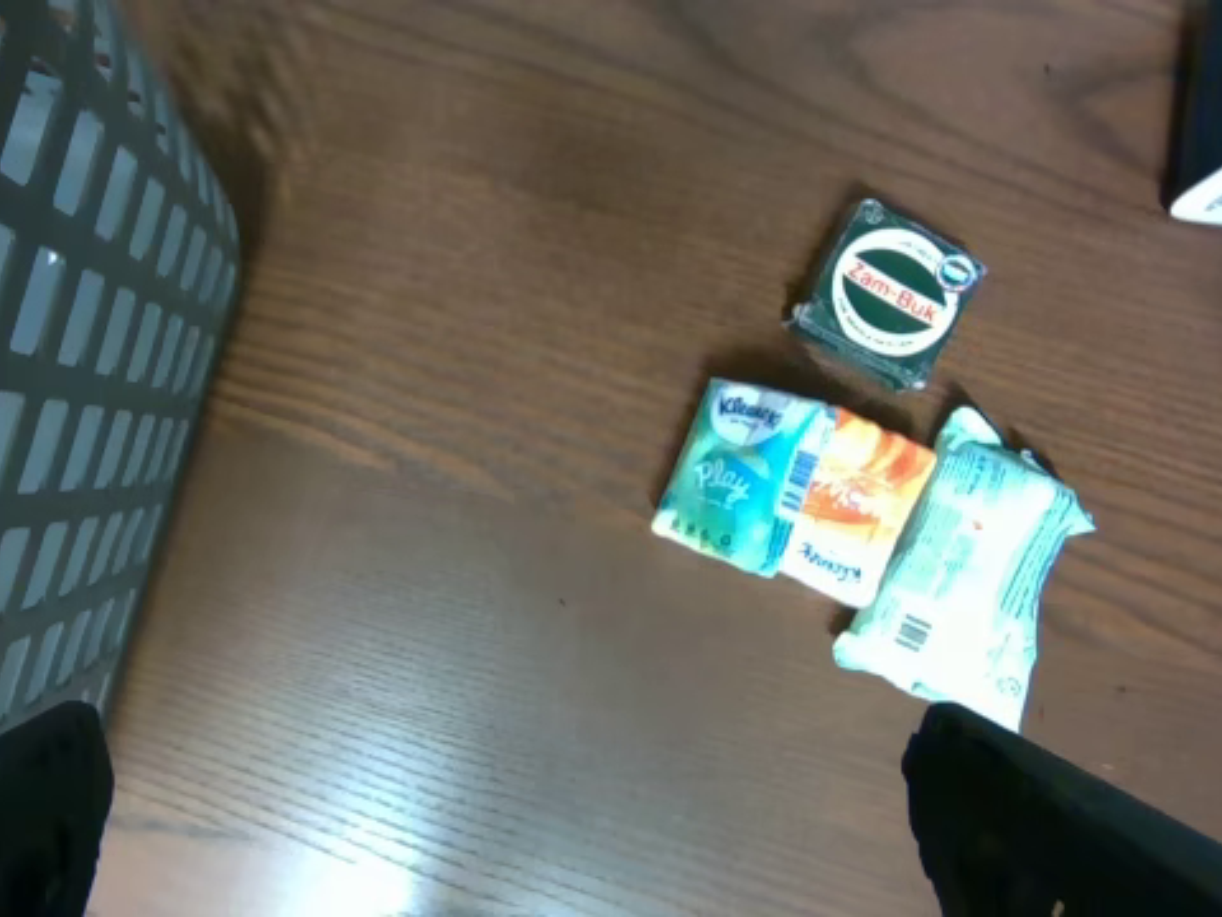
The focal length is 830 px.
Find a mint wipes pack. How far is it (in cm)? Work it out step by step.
Location: (757, 436)
Edges: (710, 557), (774, 390)
Size in pixels = √((774 − 710)² + (557 − 390)²) = 179 px
Real size ≈ 7.4 cm
Depth = focal length × real size / size in pixels = 830 × 7.4 / 179 = 34.3 cm
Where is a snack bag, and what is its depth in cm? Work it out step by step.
Location: (943, 635)
Edges: (923, 695), (1015, 455)
Size in pixels = √((1015 − 923)² + (695 − 455)²) = 257 px
Real size ≈ 11.0 cm
Depth = focal length × real size / size in pixels = 830 × 11.0 / 257 = 35.5 cm
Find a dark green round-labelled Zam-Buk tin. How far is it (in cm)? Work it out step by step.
Location: (897, 278)
Edges: (852, 361), (927, 231)
Size in pixels = √((927 − 852)² + (361 − 231)²) = 150 px
Real size ≈ 6.6 cm
Depth = focal length × real size / size in pixels = 830 × 6.6 / 150 = 36.5 cm
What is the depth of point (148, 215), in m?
0.258
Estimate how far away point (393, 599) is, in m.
0.381
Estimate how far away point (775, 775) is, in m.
0.375
